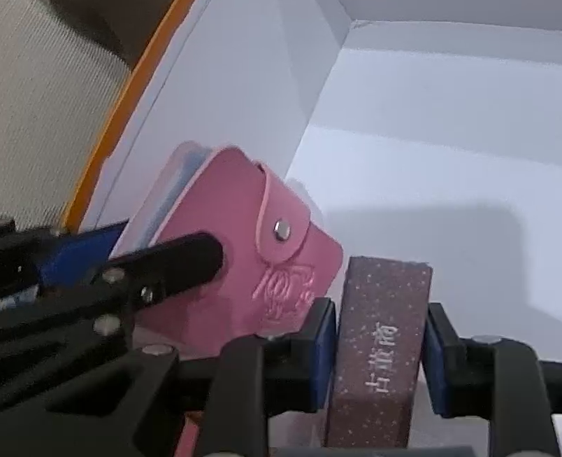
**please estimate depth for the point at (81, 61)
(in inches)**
Roughly 10.0 in.

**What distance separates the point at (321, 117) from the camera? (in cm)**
Estimated at 26.2 cm.

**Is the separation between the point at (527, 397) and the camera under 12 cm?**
yes

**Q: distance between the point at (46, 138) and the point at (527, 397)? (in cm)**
It comes to 25.8 cm.

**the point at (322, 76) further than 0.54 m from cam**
no

